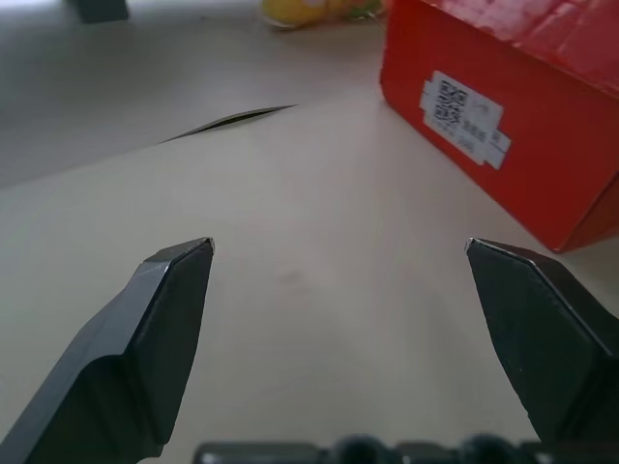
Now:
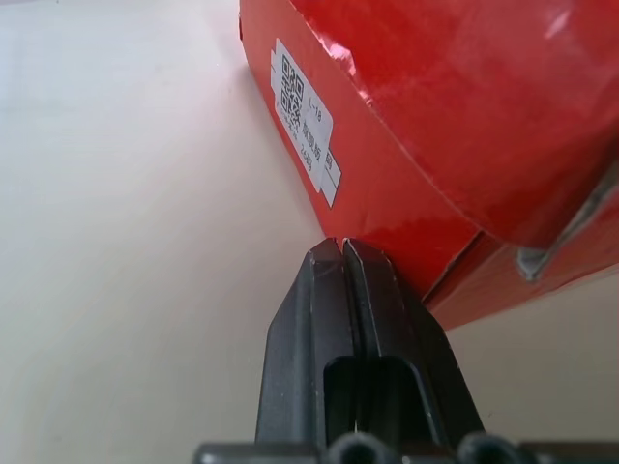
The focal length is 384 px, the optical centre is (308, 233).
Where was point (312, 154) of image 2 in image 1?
moved
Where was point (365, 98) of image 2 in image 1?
moved
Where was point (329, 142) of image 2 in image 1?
moved
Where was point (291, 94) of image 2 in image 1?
moved
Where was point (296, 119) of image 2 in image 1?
moved
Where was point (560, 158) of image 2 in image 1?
out of view
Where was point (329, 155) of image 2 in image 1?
moved
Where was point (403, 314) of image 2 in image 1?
on the gripper
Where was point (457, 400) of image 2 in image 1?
on the gripper
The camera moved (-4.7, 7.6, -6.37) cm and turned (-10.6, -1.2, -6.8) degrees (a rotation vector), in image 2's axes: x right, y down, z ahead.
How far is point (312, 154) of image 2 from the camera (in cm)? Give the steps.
In image 1: it moved, so can't triangulate
Depth ~ 11.1 cm
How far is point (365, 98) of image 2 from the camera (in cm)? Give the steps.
In image 1: it moved, so can't triangulate
Depth ~ 7.4 cm
